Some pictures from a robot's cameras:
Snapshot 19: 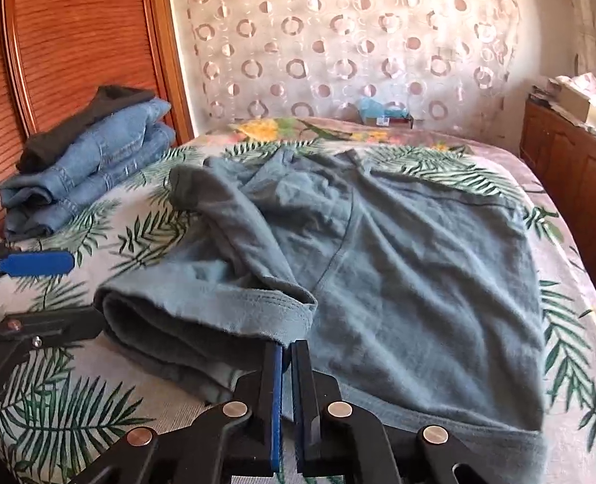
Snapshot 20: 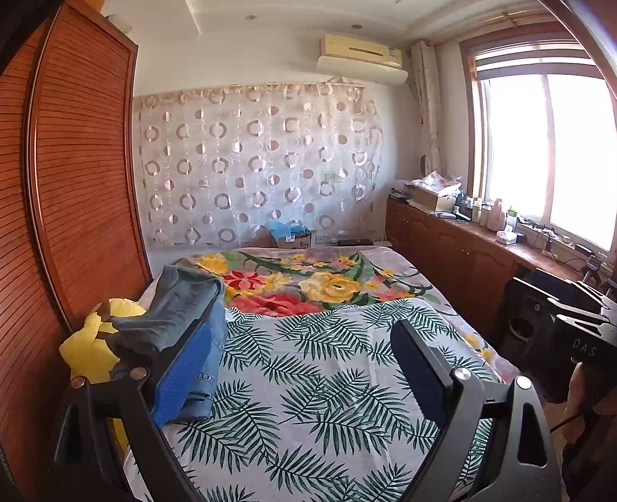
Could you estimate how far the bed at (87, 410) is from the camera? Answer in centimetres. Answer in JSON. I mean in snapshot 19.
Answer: {"answer_cm": 13.8}
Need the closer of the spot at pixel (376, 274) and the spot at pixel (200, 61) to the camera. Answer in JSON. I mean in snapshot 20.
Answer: {"answer": "spot at pixel (376, 274)"}
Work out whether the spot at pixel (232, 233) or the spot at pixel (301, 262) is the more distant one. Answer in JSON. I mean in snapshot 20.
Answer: {"answer": "spot at pixel (232, 233)"}
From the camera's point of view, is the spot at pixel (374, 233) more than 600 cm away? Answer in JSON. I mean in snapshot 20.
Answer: {"answer": false}
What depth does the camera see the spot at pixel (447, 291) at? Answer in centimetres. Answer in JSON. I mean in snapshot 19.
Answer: {"answer_cm": 19.9}
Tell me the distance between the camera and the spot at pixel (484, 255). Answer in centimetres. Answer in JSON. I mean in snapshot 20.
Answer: {"answer_cm": 126.0}
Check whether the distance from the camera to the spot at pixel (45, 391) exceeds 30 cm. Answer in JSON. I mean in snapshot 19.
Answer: {"answer": false}
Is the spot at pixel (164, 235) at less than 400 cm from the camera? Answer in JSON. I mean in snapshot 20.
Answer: {"answer": true}
